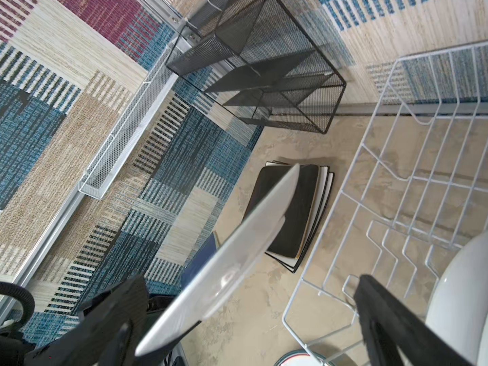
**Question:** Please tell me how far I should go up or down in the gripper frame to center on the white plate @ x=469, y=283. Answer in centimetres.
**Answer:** 7.4 down

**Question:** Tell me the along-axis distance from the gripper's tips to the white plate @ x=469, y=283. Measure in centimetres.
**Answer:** 5.6

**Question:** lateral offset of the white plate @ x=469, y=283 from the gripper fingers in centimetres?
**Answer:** 17.2 right

